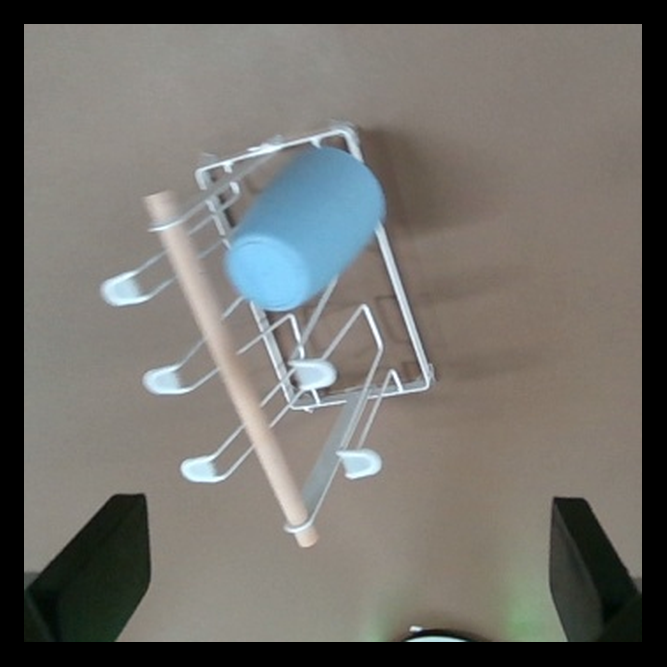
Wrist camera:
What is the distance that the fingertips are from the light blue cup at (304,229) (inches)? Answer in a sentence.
It measures 10 inches.
